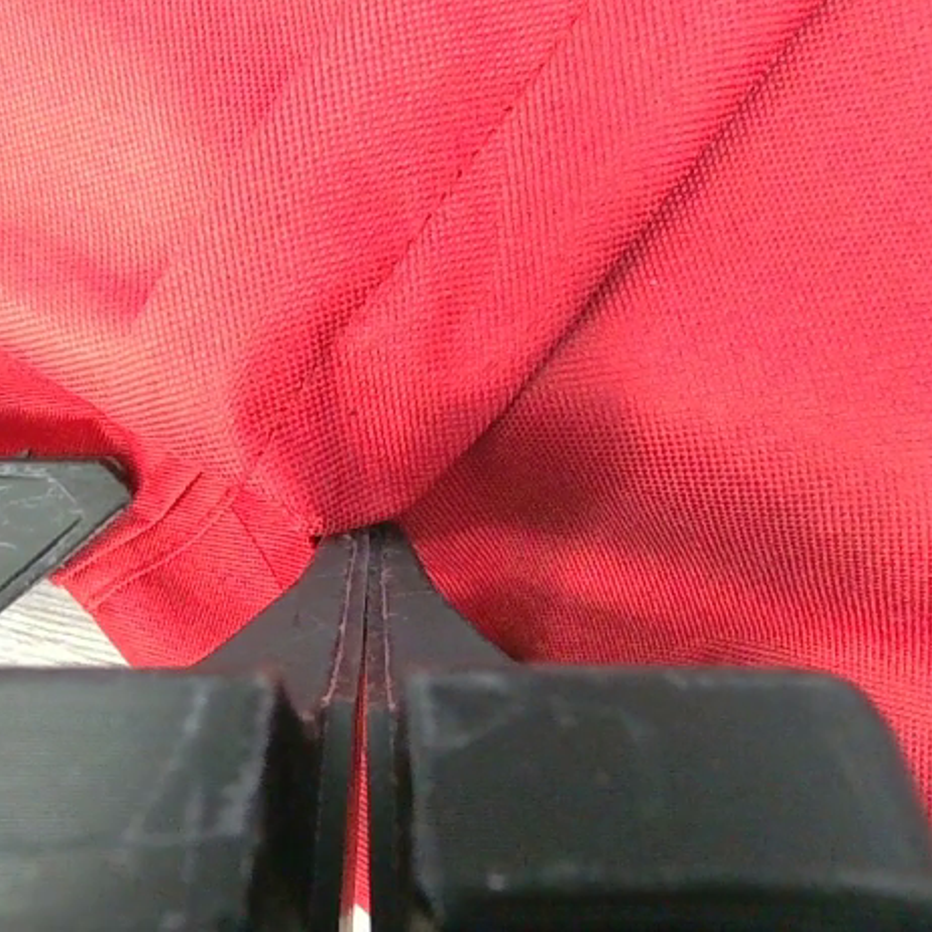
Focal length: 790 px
Q1. Relative to the hand, does the red fabric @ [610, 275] fall on the left or right?
A1. right

Q2. How far must you still advance to be level with the red fabric in inches? Number only.
A2. 0.6

